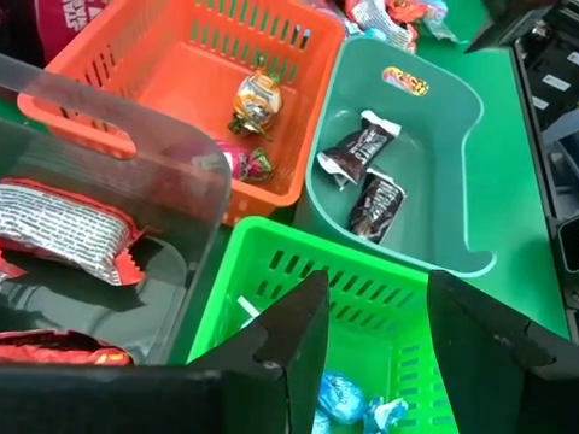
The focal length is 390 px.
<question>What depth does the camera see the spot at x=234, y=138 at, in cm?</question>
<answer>24.7 cm</answer>
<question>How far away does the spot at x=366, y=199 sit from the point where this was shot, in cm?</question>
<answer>24.2 cm</answer>
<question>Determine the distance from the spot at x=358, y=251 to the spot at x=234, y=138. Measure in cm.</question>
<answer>12.0 cm</answer>
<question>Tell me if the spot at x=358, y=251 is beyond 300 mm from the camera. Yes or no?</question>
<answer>No</answer>
